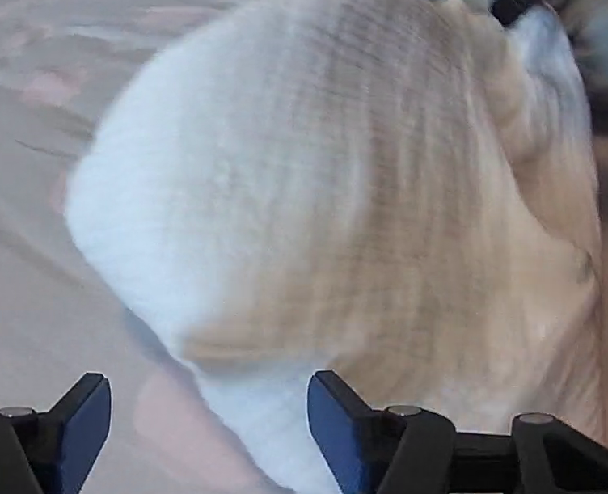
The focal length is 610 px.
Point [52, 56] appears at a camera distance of 21.4 in.
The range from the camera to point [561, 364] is 8.1 in.
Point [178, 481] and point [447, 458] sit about 5.6 in from each other.
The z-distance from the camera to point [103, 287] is 11.1 in.
